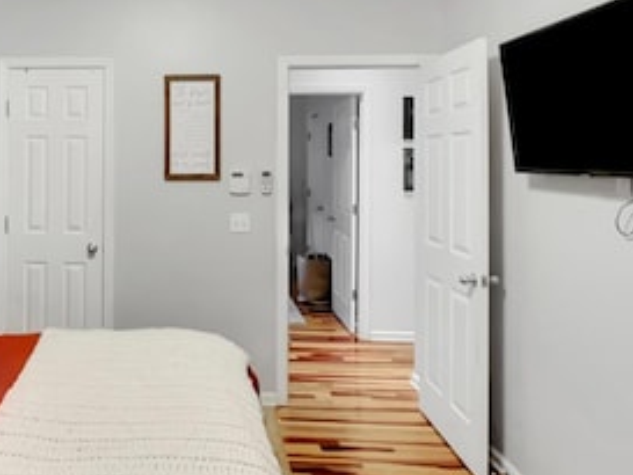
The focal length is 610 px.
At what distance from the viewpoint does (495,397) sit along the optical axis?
3243 millimetres

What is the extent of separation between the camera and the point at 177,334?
7.64 ft

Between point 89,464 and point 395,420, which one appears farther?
point 395,420

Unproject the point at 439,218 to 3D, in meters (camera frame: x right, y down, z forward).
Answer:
(0.56, -0.12, 3.38)

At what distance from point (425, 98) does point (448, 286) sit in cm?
100

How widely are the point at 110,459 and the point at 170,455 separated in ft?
0.43

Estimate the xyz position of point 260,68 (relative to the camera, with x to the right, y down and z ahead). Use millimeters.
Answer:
(-324, -954, 3393)

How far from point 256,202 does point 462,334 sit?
3.92 ft

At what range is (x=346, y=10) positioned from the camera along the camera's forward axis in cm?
345

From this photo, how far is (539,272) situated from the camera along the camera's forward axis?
2.83 meters

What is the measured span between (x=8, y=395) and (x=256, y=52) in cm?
236

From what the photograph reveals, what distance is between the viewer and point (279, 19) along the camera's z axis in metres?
3.38

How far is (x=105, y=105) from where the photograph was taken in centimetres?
325

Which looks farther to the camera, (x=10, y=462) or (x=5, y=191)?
(x=5, y=191)

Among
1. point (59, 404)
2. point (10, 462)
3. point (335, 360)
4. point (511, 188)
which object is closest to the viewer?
point (10, 462)

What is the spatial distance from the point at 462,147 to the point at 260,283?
1.27m

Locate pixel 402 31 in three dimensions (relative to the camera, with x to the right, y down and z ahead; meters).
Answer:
(0.44, -1.16, 3.53)

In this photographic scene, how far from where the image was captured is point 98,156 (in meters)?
3.29

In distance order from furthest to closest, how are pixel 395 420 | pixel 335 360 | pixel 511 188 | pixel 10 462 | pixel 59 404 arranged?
1. pixel 335 360
2. pixel 395 420
3. pixel 511 188
4. pixel 59 404
5. pixel 10 462

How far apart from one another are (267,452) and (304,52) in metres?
2.42

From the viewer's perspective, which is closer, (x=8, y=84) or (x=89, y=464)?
(x=89, y=464)

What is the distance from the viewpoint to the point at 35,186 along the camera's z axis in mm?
3231

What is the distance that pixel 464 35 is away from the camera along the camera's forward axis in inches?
131
